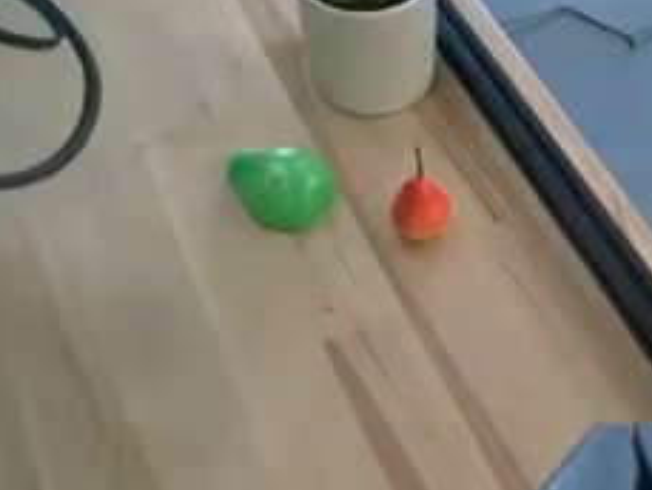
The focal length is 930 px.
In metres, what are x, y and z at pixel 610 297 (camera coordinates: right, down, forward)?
(0.145, 0.027, 0.457)

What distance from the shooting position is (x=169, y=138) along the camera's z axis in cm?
55.6

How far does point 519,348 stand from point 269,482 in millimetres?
133

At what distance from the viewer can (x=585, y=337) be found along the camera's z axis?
44.5 cm

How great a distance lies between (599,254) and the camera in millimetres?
464

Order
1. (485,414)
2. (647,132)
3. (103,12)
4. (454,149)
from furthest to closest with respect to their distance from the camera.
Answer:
(647,132) > (103,12) > (454,149) > (485,414)

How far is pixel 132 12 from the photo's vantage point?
0.624 m

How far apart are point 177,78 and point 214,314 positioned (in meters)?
0.172

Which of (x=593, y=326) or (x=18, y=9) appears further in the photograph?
(x=18, y=9)

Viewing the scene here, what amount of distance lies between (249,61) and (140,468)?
0.264 m

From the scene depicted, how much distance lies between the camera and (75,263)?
0.507m

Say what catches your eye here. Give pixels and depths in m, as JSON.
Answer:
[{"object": "plant", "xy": [365, 18], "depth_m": 0.496}]

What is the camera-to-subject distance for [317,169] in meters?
0.512

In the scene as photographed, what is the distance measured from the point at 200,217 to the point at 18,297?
9.4 centimetres

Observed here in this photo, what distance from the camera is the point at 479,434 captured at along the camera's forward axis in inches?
16.56

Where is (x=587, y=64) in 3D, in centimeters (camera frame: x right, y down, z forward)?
(52.4, -36.7, 181.1)

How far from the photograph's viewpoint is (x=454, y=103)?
0.552 m

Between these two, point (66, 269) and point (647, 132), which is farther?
point (647, 132)
